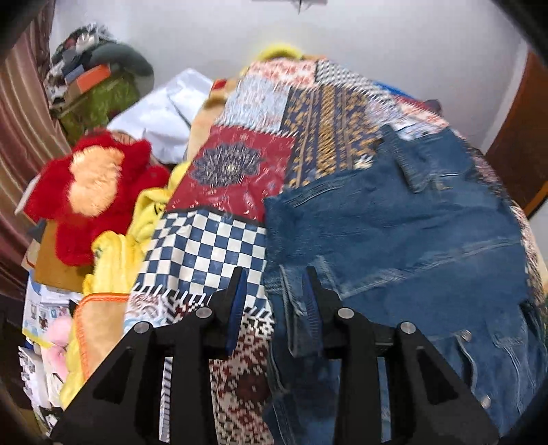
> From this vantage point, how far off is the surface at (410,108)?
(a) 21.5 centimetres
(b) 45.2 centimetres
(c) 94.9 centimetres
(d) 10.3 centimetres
b
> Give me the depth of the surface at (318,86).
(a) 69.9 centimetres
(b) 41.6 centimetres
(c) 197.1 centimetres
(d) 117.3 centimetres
b
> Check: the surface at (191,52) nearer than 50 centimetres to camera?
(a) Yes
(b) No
b
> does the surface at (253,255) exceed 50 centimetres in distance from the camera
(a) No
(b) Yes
a
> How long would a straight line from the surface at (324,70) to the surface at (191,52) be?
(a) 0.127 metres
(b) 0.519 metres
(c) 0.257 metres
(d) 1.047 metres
d
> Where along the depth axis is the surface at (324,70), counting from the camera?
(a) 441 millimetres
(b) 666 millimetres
a
